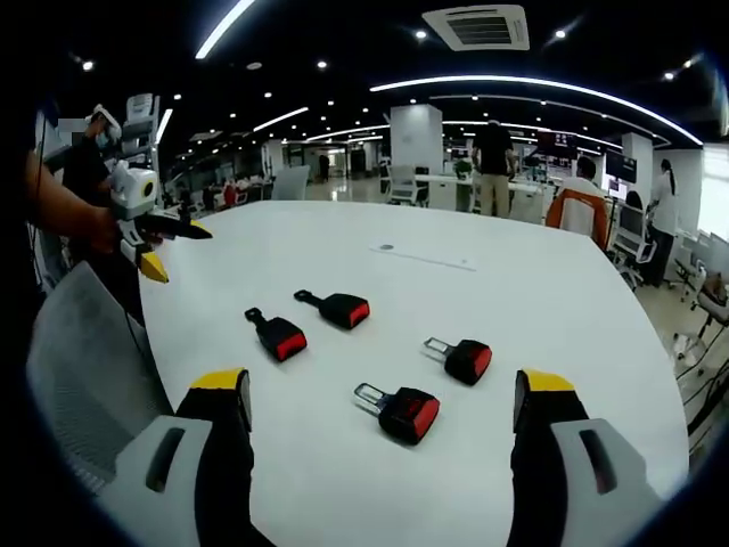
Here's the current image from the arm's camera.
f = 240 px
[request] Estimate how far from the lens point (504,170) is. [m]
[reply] 2.365
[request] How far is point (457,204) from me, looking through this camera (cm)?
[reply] 320.6
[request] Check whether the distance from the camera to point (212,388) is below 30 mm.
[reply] Nope.
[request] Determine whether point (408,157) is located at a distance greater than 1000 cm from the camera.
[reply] Nope.
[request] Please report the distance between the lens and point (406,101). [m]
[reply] 5.081
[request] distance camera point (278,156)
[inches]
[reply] 243.7
